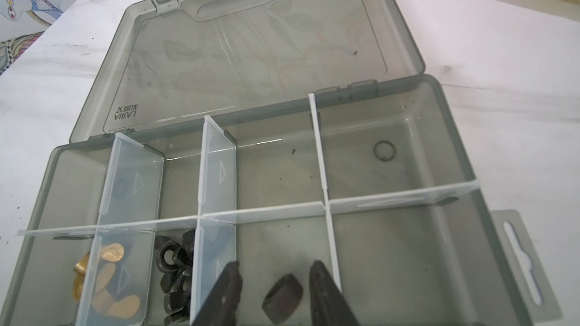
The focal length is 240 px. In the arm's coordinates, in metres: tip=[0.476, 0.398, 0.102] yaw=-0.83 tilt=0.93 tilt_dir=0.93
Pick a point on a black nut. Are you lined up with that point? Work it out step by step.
Black nut: at (284, 296)
Where the gripper would land if lowered straight down: (297, 265)
Gap right in the picture ≈ -0.008 m
Gap up in the picture ≈ -0.017 m
Picture right, in the arm's axes = (cos(yaw), sin(yaw)) = (cos(-0.83), sin(-0.83)) = (0.675, -0.738)
Picture up, in the arm's axes = (-sin(yaw), cos(yaw)) = (0.738, 0.675)
Move = gap right × picture right + gap up × picture up = -0.008 × (0.675, -0.738) + (-0.017) × (0.738, 0.675) = (-0.018, -0.006) m
New position = tip + move = (0.476, 0.398) + (-0.018, -0.006) = (0.458, 0.392) m
Distance to move = √((-0.018)² + (-0.006)²) = 0.019 m
Lined up (within 0.02 m)? 0.019 < 0.02, so yes
